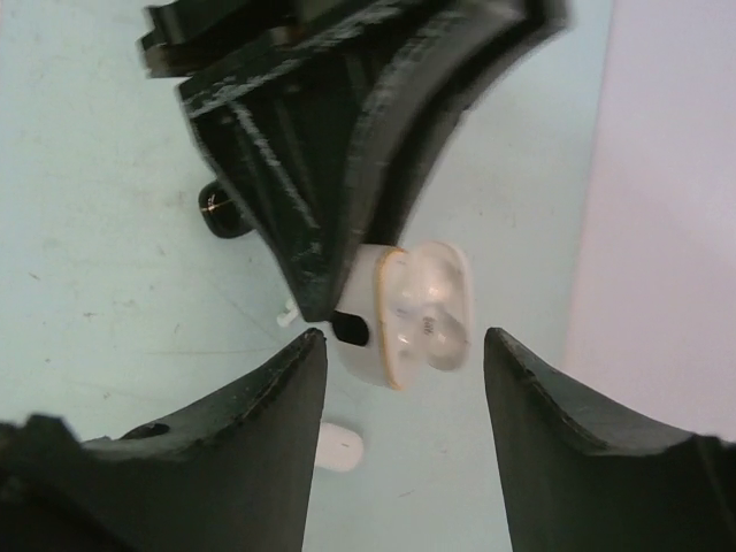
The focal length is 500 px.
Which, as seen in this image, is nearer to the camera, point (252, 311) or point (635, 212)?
point (252, 311)

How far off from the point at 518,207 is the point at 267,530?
1.953 ft

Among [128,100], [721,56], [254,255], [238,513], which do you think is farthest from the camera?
[721,56]

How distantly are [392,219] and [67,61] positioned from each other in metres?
0.26

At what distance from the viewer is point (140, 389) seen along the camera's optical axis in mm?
367

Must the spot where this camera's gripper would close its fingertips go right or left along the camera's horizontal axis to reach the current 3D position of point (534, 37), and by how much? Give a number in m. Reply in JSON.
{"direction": "right", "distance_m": 0.035}

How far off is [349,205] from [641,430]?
0.318 ft

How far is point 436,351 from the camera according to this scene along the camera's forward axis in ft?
0.59

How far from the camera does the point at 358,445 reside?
481mm

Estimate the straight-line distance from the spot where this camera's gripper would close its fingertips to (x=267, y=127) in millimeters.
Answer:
74

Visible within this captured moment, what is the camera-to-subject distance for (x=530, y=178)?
63.7cm

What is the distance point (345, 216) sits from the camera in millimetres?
147

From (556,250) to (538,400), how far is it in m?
0.66

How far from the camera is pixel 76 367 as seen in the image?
0.34 metres

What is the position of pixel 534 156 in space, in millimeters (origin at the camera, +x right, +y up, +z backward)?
(219, 156, -635)

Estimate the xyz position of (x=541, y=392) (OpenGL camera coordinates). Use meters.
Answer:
(0.032, -0.022, -0.089)

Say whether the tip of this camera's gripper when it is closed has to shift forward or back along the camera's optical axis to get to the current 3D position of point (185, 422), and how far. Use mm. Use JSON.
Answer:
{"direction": "back", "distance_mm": 66}

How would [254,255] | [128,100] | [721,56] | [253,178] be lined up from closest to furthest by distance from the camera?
1. [253,178]
2. [128,100]
3. [254,255]
4. [721,56]

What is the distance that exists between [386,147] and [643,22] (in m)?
0.75

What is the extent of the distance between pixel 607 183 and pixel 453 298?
645 mm

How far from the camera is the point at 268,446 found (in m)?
0.09

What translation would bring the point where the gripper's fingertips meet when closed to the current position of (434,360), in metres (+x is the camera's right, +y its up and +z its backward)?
(0.014, -0.014, -0.035)

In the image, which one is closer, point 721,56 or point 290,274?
point 290,274

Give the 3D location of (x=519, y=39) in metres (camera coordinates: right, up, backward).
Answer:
(0.041, 0.064, -0.131)

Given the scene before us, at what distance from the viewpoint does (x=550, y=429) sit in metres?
0.08

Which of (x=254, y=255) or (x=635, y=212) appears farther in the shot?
(x=635, y=212)

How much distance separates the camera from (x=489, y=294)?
615 millimetres
